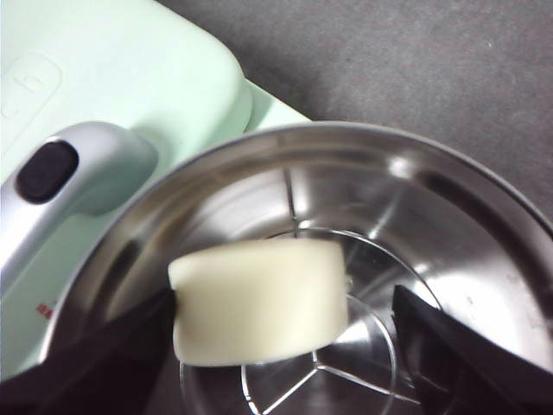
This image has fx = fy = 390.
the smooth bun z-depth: 116 millimetres
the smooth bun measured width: 36 millimetres
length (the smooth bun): 55 millimetres
